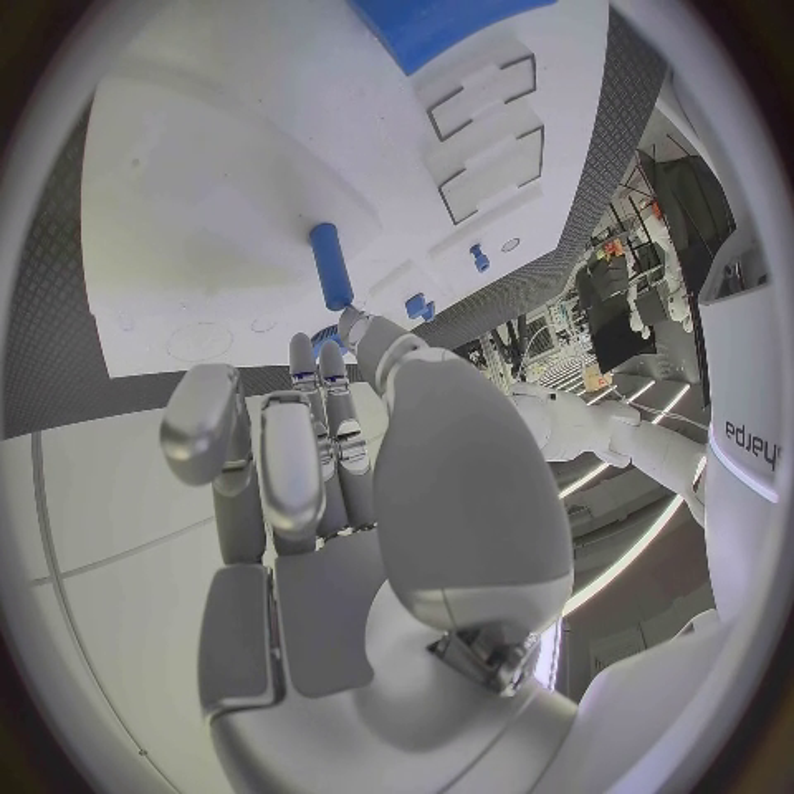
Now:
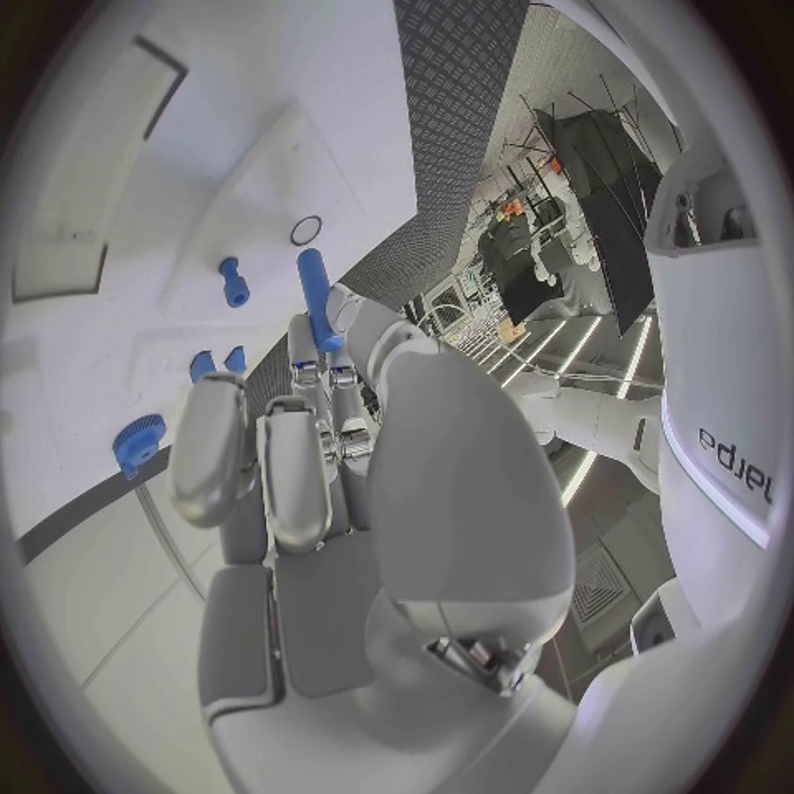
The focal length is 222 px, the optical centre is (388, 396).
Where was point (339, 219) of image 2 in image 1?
[522, 241]
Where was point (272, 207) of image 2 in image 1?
[505, 224]
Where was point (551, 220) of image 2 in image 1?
[650, 268]
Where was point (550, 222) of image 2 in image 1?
[648, 269]
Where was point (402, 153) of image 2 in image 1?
[562, 213]
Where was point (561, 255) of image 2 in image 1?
[657, 307]
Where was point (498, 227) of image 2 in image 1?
[597, 265]
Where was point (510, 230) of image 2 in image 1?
[609, 270]
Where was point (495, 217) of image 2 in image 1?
[595, 254]
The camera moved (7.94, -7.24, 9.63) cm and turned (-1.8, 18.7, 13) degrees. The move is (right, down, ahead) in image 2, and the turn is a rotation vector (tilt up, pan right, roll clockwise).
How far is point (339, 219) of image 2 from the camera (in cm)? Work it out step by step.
Same point in image 1: (522, 241)
Lens distortion: too large to triangulate
Depth ≈ 13.6 cm
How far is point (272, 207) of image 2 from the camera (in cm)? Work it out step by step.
Same point in image 1: (505, 224)
Lens distortion: too large to triangulate
Depth ≈ 9.0 cm
